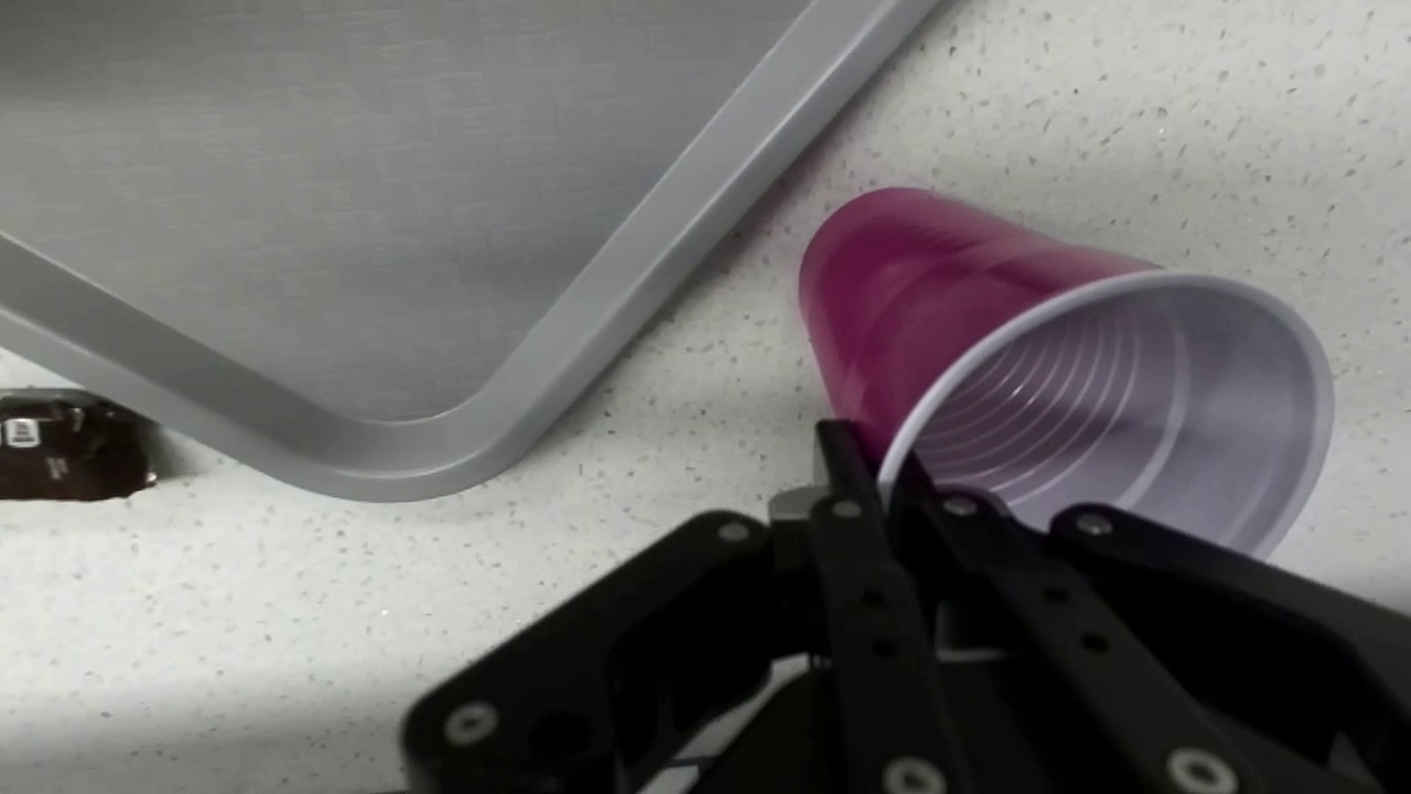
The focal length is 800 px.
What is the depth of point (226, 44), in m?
0.194
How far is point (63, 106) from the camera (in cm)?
19.6
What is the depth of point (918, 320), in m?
0.157
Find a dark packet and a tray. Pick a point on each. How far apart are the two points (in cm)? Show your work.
Dark packet: pixel (71, 437), depth ≈ 22.3 cm
Tray: pixel (365, 205), depth ≈ 21.8 cm
Offset across the image ≈ 10.5 cm
Depth offset = 22.3 - 21.8 = 0.5 cm
Total distance = √(offset across the image² + depth offset²) = √(10.5² + 0.5²) = 10.5 cm
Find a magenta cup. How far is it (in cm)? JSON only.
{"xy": [1080, 376], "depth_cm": 20.0}
